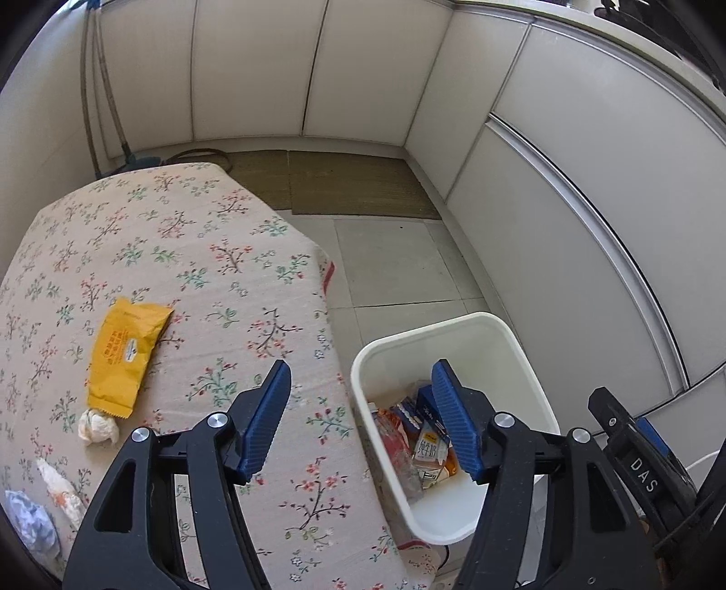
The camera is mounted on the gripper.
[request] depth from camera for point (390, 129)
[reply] Maybe 927 mm.
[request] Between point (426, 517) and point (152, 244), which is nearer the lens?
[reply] It looks like point (152, 244) is nearer.
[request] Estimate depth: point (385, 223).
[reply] Around 818 mm.
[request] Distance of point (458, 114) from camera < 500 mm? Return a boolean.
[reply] False
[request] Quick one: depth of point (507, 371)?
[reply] Point (507, 371) sits about 331 mm away.
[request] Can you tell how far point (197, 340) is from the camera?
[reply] It's 237 mm away.
